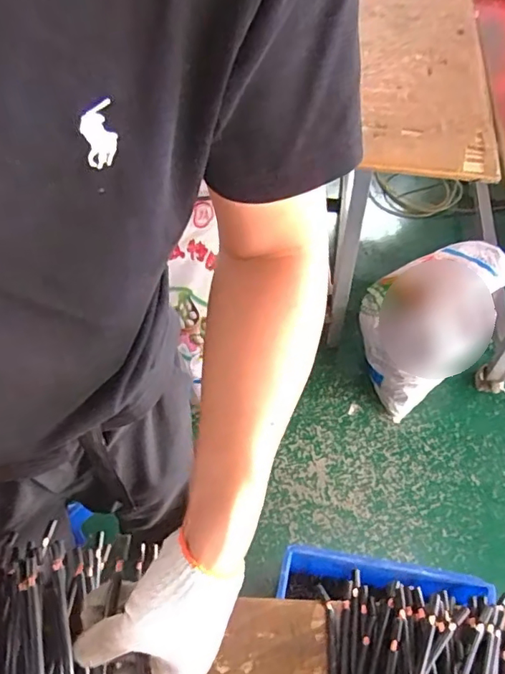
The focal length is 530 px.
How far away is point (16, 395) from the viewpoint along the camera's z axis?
365 mm

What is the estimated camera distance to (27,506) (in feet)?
1.906

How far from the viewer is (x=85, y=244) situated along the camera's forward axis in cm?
29.8

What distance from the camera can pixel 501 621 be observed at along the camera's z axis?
0.502 metres

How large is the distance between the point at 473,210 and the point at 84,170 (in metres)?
2.174

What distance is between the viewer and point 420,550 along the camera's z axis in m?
1.316

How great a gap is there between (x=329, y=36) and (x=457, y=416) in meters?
1.468

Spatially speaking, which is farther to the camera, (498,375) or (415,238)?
(415,238)

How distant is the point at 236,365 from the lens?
15.56 inches

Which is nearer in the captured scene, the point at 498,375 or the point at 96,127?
the point at 96,127

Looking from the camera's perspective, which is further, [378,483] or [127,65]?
[378,483]

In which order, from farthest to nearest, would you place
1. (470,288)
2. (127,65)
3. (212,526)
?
(470,288) > (212,526) > (127,65)

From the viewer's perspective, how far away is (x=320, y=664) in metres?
0.498

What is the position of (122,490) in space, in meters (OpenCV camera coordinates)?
(-0.149, 0.180, 0.603)

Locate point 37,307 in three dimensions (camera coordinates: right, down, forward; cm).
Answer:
(-12.4, -1.4, 32.1)

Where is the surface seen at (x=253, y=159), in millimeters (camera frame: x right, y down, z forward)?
(2, -98, 315)

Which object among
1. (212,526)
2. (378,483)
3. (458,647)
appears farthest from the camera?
(378,483)

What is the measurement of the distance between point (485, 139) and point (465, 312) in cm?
60.0

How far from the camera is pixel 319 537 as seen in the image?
1.345m

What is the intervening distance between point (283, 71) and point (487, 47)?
1347 mm

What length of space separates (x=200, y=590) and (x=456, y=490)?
4.130ft

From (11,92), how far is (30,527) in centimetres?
58.2

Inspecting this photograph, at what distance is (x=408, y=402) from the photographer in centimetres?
154.1
